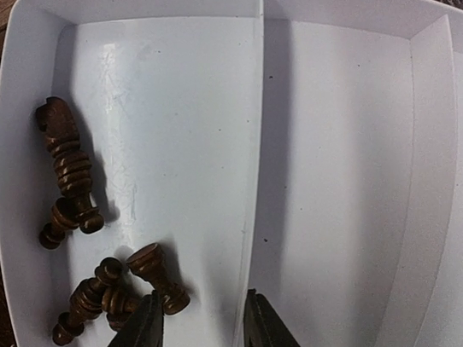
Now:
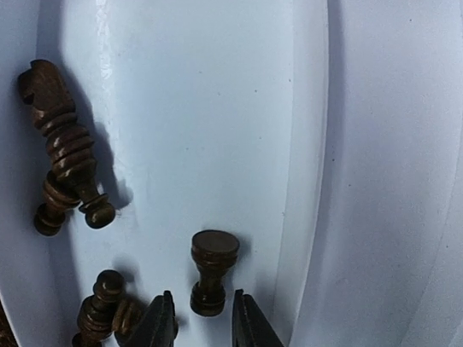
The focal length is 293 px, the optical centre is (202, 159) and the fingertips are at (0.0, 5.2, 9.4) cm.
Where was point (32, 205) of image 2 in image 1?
[40, 221]
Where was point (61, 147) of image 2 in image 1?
[65, 166]
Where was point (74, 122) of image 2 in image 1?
[77, 148]
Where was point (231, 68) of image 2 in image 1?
[201, 111]
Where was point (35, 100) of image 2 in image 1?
[47, 129]
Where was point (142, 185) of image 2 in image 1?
[128, 202]
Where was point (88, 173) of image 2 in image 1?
[84, 188]
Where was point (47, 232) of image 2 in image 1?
[49, 246]
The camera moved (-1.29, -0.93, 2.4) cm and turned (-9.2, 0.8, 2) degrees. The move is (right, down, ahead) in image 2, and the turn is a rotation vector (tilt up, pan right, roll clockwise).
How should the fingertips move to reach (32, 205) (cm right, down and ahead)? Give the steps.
Match in image 1: (40, 221)
Lens distortion: too large to triangulate
Depth ~ 10.2 cm
Right of the camera ~ -6.7 cm
Down from the camera ~ 1.9 cm
From the fingertips = (right, down, depth) - fingertips = (-6.7, 1.9, 10.2) - (0.0, 5.2, 9.4) = (-6.7, -3.3, 0.8) cm
If I closed now, would that point be between the fingertips? no
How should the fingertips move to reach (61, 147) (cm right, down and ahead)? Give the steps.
Match in image 1: (65, 166)
Lens distortion: too large to triangulate
Depth ~ 9.0 cm
Right of the camera ~ -4.7 cm
Down from the camera ~ -0.4 cm
From the fingertips = (right, down, depth) - fingertips = (-4.7, -0.4, 9.0) - (0.0, 5.2, 9.4) = (-4.7, -5.6, -0.4) cm
If I closed now, would that point be between the fingertips? no
